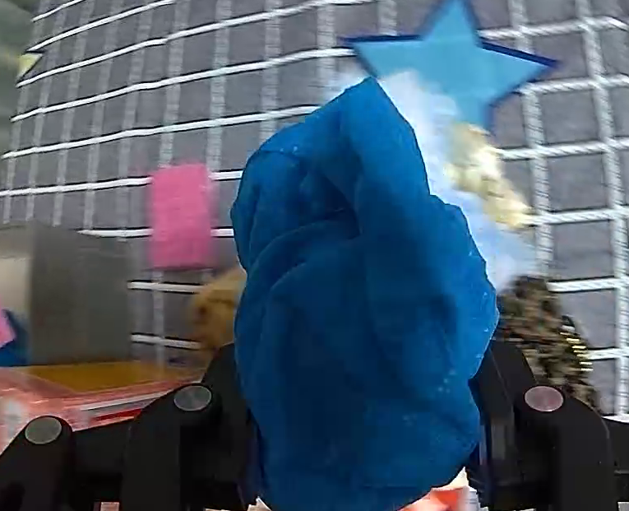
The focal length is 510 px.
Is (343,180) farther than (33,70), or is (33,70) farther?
(33,70)

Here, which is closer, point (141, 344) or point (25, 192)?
point (141, 344)

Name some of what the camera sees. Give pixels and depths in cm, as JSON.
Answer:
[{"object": "bunched blue cloth", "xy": [356, 318], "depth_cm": 7.7}]

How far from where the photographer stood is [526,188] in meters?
0.265

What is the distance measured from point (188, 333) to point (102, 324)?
0.062m

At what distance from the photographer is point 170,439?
76mm

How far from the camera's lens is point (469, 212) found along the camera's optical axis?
208 mm

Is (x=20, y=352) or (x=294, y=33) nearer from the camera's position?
(x=20, y=352)

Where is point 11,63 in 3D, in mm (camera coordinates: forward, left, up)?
(871, 650, 365)

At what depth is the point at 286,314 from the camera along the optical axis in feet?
0.267

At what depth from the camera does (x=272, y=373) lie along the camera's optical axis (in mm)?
82

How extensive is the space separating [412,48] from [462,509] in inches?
10.46

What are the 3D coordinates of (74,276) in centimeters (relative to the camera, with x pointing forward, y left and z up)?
(31.2, 16.0, -1.9)

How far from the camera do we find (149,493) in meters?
0.064

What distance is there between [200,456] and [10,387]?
182 millimetres

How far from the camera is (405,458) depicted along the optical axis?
3.01 inches

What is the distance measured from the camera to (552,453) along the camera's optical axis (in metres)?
0.067

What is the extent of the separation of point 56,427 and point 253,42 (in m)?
0.322
